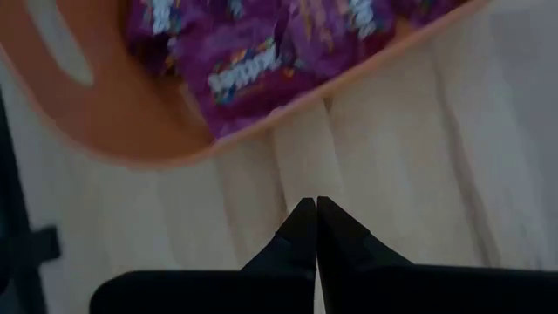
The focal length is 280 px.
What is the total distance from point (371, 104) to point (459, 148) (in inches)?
2.85

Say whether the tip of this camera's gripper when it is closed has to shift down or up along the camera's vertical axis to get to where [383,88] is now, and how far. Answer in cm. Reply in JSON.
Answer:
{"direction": "up", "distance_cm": 7.0}

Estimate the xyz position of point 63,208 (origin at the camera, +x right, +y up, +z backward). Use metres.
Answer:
(-0.167, -0.039, -0.215)

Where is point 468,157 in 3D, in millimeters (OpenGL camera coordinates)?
(138, 1, -207)

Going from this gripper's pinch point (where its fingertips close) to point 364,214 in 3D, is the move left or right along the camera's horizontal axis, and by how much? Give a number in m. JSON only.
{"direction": "right", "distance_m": 0.051}

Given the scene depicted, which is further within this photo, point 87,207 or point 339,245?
point 87,207

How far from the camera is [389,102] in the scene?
21.0 centimetres

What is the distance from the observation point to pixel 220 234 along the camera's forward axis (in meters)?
0.210

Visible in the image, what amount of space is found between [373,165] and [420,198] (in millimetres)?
42

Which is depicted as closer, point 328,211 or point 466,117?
point 328,211

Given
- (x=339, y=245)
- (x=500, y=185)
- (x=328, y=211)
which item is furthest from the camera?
(x=500, y=185)

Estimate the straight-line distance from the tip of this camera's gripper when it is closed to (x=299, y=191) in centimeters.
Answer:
10.1

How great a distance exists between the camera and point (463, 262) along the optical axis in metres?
0.204

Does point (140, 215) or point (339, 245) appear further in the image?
point (140, 215)

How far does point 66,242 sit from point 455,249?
0.291 meters

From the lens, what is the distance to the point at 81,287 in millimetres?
212

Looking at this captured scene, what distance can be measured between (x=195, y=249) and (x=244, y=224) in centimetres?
4.1

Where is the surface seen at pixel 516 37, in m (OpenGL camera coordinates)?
(0.176, 0.091, -0.210)

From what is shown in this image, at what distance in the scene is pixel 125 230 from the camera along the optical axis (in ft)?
0.698

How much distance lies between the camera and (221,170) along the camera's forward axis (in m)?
0.212

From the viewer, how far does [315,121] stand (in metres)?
0.211

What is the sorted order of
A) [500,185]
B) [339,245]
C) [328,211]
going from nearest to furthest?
[339,245] → [328,211] → [500,185]

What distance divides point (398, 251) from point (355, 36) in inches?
6.03

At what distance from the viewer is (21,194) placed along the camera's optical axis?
0.710 feet

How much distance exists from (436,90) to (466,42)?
1.71 inches

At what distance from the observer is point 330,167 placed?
8.26 inches

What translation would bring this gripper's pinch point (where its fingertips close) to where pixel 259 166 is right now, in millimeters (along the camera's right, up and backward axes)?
(-27, 13, -102)
